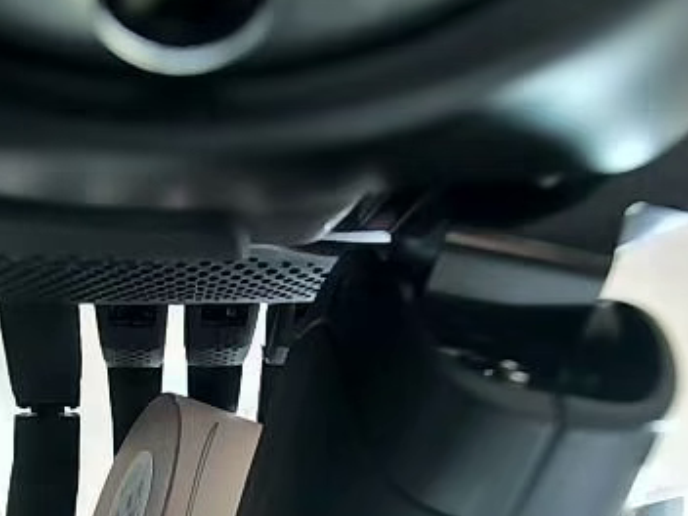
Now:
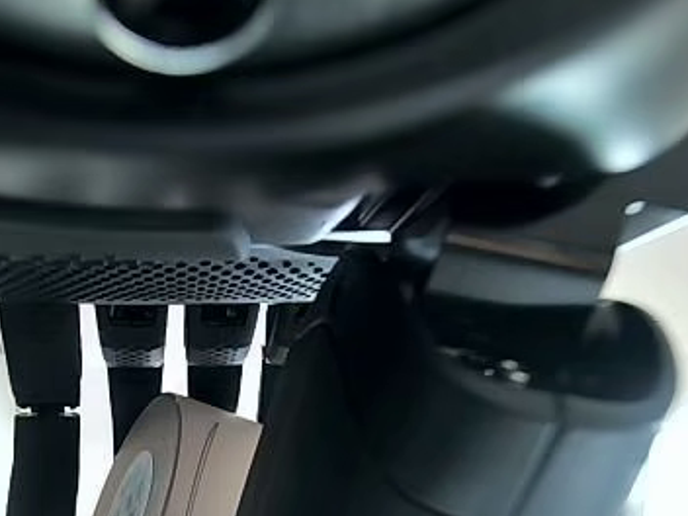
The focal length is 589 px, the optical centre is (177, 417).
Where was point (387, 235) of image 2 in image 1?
on the gripper
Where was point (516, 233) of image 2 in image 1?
on the gripper
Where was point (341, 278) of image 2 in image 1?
on the gripper
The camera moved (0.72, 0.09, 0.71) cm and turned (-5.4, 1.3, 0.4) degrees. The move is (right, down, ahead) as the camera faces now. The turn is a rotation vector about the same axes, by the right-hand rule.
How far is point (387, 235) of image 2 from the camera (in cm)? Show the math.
Match in image 1: it moves with the camera, so can't triangulate
Estimated depth ≈ 6.2 cm
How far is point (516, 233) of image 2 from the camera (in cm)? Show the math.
Match in image 1: it moves with the camera, so can't triangulate
Estimated depth ≈ 5.3 cm
